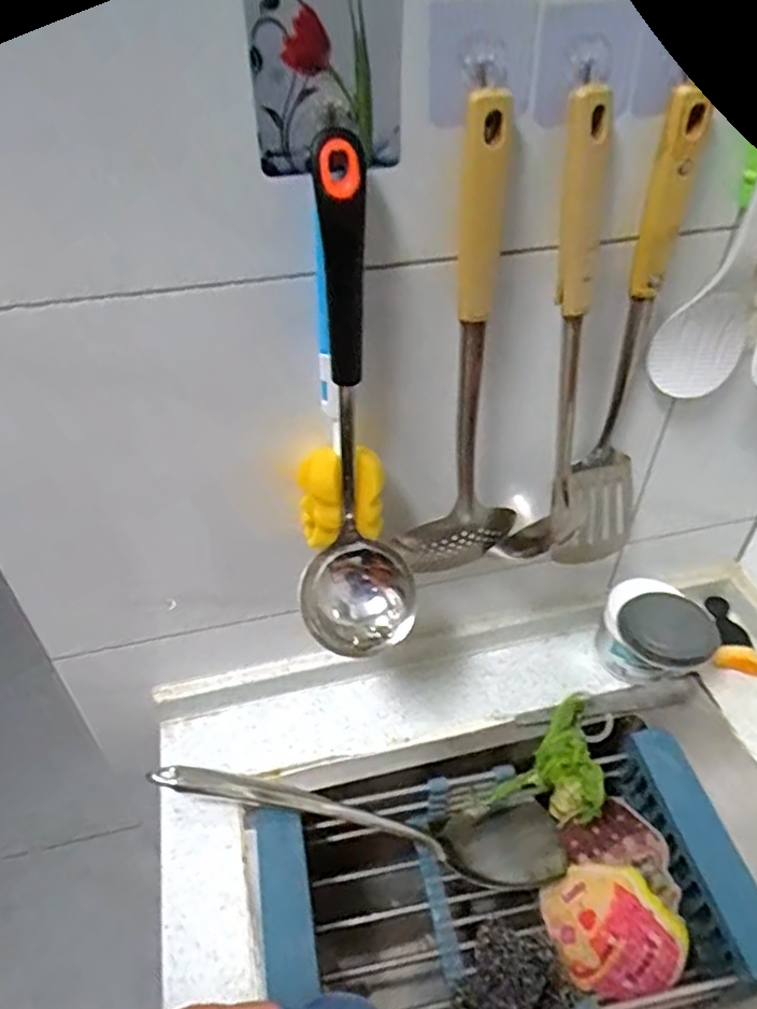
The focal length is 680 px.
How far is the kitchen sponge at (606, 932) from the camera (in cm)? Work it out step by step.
Edges: (546, 931), (688, 931)
Real size: about 11.4 cm
Size in the image = 688 - 546 = 142 px
Depth = focal length * real size / size in the image = 680 * 11.4 / 142 = 54.6 cm
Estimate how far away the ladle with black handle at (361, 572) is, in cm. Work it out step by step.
Edges: (354, 132), (354, 657)
Real size: about 32.5 cm
Size in the image = 657 - 132 = 525 px
Depth = focal length * real size / size in the image = 680 * 32.5 / 525 = 42.1 cm
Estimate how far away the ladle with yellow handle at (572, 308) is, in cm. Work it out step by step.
Edges: (608, 88), (532, 558)
Real size: about 31.2 cm
Size in the image = sqrt((608 - 532)^2 + (558 - 88)^2) = 476 px
Depth = focal length * real size / size in the image = 680 * 31.2 / 476 = 44.6 cm
